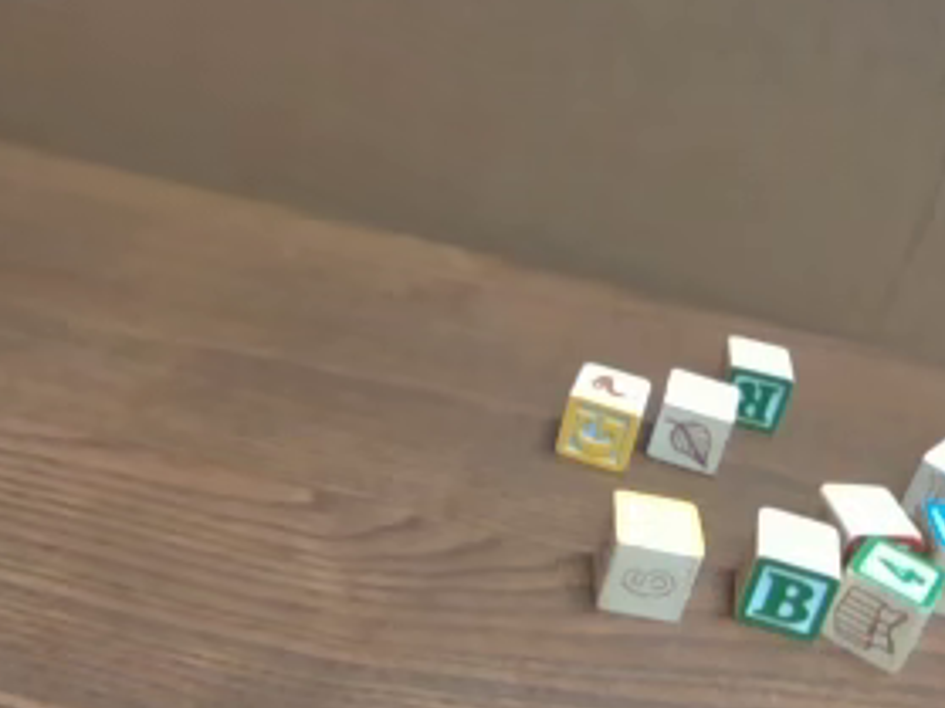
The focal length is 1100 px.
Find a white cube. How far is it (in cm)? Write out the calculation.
Pixel: (692, 428)
Edge pixels: (680, 467), (708, 380)
Size in pixels = √((708 − 680)² + (467 − 380)²) = 91 px
Physical size ≈ 3.9 cm
Depth = focal length × physical size / size in pixels = 1100 × 3.9 / 91 = 47.1 cm
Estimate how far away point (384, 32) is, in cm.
60.2
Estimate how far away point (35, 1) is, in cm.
63.0
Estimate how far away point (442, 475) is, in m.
0.430
